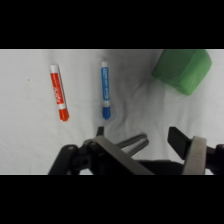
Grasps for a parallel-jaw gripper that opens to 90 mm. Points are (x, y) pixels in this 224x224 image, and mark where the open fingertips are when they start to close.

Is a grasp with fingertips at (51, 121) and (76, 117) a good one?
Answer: No

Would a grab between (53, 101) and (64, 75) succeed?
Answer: No

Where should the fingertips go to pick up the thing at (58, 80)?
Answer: [[51, 95], [68, 92]]

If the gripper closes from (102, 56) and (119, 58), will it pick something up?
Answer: No

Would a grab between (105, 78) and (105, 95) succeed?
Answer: No

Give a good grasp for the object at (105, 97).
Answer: [[97, 91], [114, 91]]

